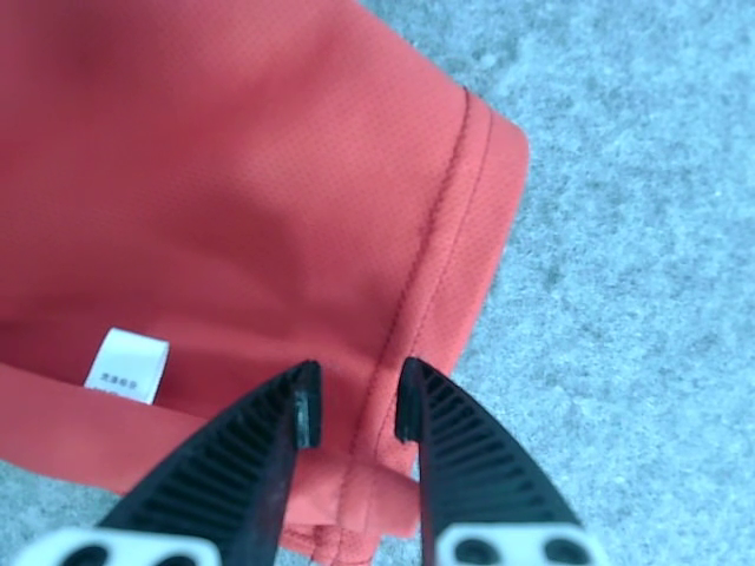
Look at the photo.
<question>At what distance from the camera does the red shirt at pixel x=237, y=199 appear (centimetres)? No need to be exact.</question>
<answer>Roughly 13 cm from the viewpoint.</answer>
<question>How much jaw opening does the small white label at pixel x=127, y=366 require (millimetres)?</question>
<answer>roughly 17 mm</answer>
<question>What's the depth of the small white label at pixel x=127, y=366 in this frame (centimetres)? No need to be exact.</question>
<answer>That's 13 cm.</answer>
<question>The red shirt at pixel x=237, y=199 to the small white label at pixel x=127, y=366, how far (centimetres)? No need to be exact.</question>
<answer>About 5 cm, straight-line.</answer>
